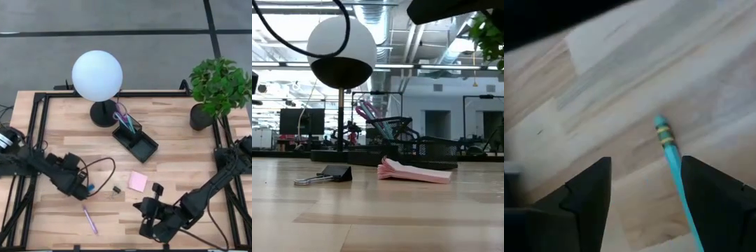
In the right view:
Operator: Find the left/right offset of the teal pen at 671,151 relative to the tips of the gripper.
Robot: 0.6 in right
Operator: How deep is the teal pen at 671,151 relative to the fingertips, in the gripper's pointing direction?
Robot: Approx. 1.0 in
